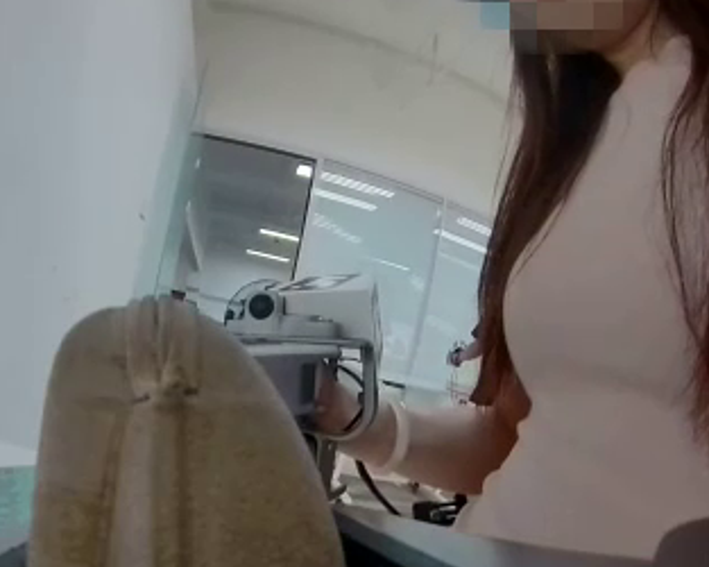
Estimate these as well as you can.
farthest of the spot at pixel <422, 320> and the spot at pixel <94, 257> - The spot at pixel <422, 320>
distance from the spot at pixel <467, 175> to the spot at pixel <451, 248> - 0.62 m
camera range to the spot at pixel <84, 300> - 0.79 m
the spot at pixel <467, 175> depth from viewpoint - 3.11 m
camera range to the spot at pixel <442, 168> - 3.03 m
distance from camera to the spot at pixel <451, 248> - 3.23 m
